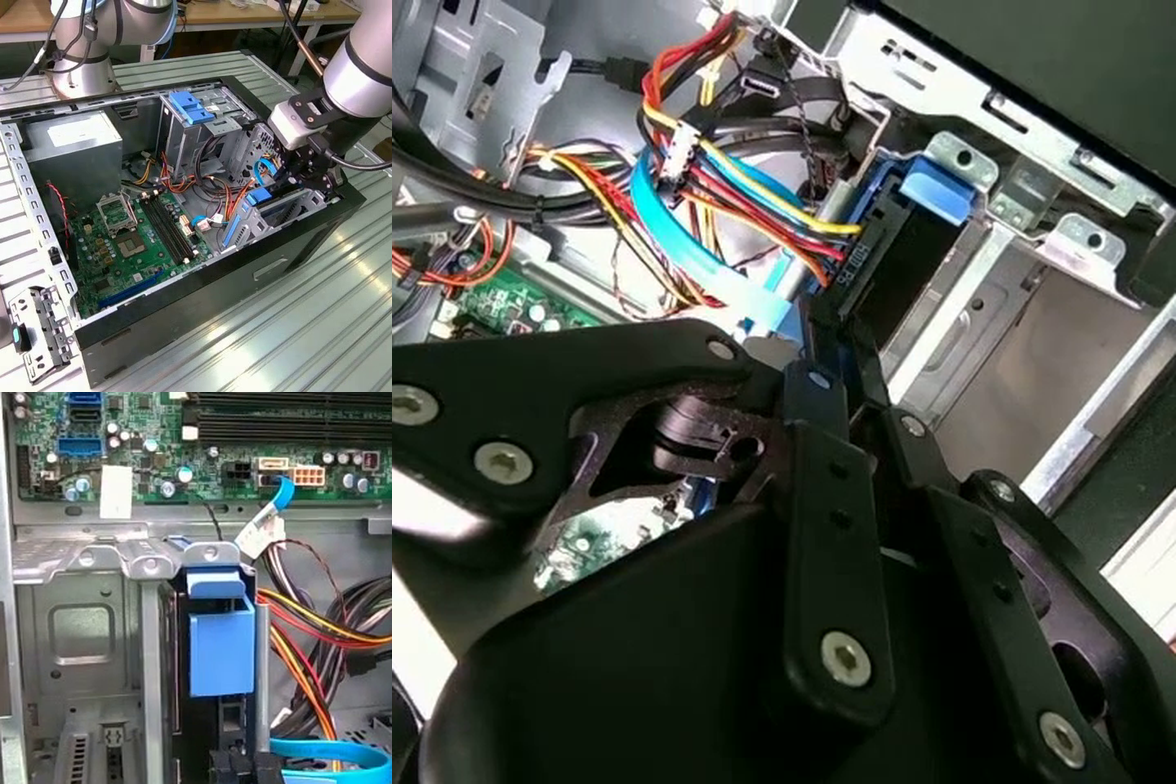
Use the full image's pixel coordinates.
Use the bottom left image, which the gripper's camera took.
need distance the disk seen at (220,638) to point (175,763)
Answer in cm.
about 4.5 cm
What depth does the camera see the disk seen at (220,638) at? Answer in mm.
about 161 mm
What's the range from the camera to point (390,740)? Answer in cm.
about 31.9 cm
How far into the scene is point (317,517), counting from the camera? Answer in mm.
about 318 mm
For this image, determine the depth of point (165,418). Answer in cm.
about 28.2 cm
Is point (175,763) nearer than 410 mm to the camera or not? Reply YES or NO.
YES
